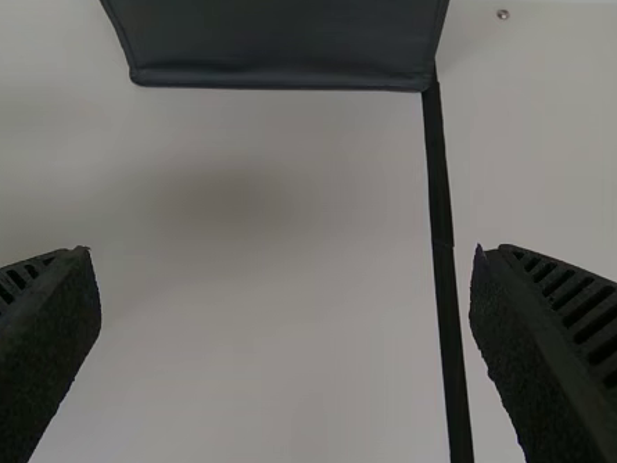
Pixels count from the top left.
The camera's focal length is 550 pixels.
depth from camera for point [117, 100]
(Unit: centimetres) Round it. 54
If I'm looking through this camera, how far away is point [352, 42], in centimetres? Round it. 49
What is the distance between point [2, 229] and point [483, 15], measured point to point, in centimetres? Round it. 52
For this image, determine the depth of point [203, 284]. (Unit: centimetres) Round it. 46
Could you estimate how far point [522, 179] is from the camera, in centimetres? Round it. 49
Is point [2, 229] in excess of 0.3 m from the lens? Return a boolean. true
